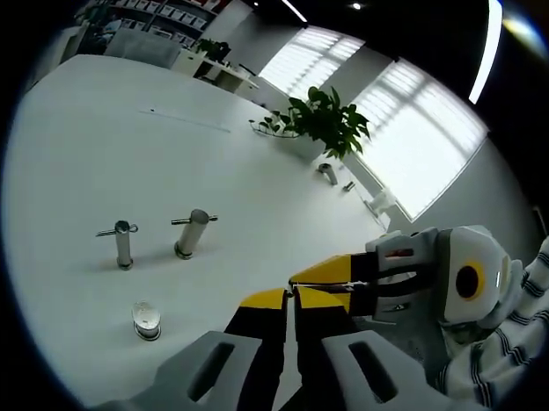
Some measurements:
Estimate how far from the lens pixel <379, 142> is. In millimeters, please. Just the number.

2086

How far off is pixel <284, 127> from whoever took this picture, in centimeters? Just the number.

72.6

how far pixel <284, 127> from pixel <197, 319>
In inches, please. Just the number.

28.8

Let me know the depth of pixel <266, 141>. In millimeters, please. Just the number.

678

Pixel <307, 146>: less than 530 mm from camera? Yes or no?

No

